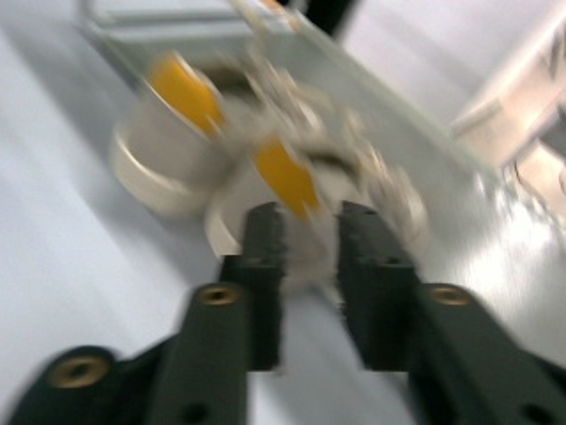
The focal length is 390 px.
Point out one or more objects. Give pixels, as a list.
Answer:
- shoes (257, 160)

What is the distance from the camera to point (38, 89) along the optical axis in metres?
0.253

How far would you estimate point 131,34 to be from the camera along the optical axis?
328 mm

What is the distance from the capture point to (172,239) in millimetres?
215

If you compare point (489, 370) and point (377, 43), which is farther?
point (377, 43)

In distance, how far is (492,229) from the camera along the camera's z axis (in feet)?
1.062

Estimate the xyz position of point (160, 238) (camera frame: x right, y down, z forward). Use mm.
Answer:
(-68, 14, 213)

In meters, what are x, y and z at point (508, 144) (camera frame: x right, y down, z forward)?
(1.220, -0.369, 2.088)

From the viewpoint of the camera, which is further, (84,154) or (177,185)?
(84,154)

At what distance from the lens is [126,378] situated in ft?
0.181

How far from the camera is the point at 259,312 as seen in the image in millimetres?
73

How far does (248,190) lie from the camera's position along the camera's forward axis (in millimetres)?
177

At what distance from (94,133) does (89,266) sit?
0.325 feet

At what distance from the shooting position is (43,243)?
18.8 centimetres

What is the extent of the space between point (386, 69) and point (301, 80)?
161.2 cm

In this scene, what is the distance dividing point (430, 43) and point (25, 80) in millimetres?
1741

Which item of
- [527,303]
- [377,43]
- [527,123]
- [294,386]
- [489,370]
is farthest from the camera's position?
[527,123]

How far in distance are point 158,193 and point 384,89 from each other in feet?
1.044
